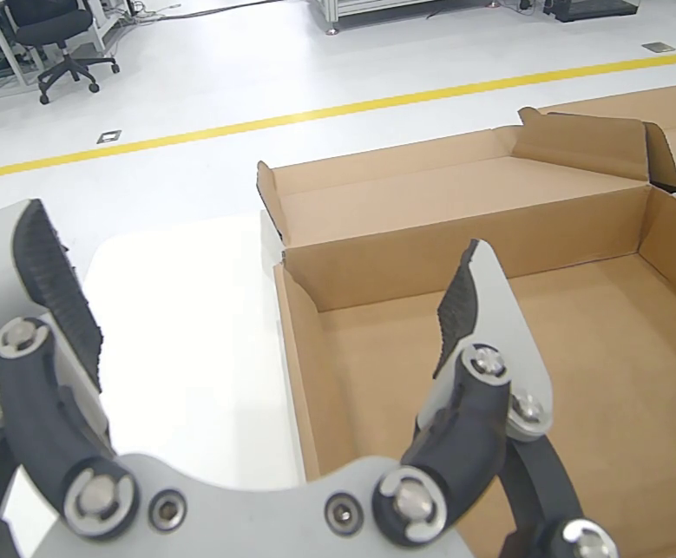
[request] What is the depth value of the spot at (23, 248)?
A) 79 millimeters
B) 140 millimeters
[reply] A
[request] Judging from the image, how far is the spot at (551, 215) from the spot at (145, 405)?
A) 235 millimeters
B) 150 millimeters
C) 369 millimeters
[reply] C
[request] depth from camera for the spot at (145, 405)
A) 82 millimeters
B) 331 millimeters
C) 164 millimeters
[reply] B
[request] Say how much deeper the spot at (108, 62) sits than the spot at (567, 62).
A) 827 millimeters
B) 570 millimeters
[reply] B
